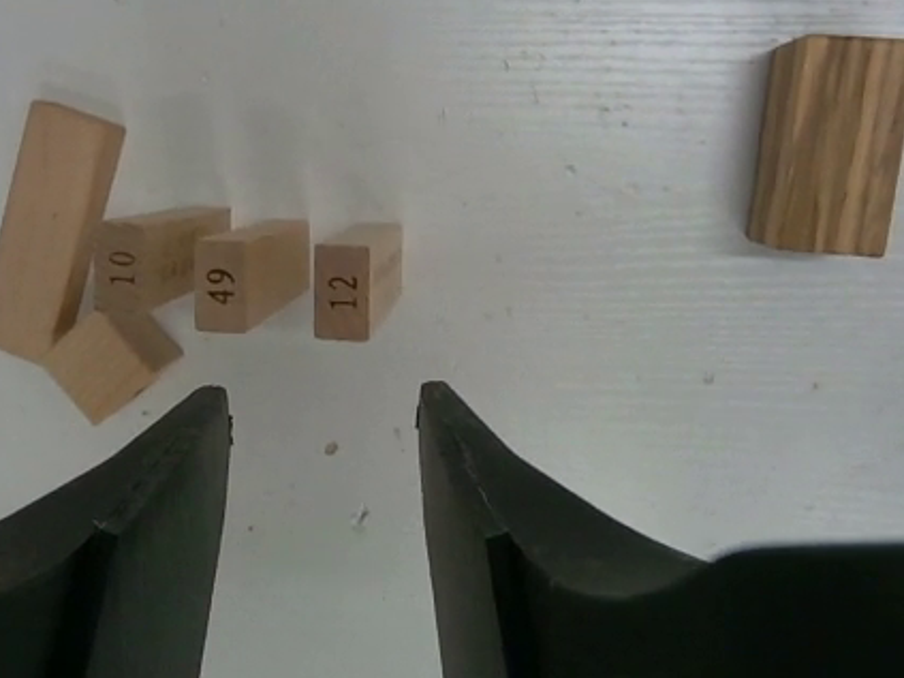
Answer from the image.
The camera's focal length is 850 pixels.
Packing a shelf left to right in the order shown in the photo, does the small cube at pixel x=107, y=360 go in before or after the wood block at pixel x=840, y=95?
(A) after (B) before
(B)
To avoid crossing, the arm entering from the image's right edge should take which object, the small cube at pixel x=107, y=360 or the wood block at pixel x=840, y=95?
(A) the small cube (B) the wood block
(B)
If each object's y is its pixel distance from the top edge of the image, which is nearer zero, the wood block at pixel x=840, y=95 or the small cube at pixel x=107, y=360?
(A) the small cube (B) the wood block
(B)
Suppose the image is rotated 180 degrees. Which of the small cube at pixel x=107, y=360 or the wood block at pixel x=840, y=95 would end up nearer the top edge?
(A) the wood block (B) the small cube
(B)
